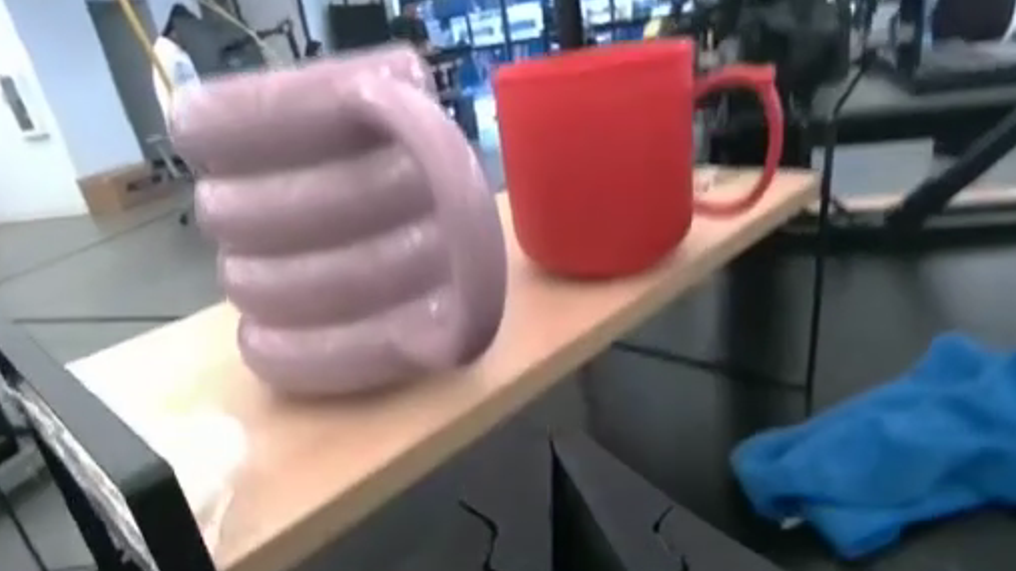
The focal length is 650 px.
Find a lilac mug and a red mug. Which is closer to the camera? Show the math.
Lilac mug: pixel (343, 195), depth ≈ 19.1 cm
Red mug: pixel (596, 105), depth ≈ 25.0 cm
Compare the depths: 19.1 < 25.0
Answer: lilac mug
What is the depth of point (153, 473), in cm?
13.9
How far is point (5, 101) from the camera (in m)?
4.73
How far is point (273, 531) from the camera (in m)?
0.17
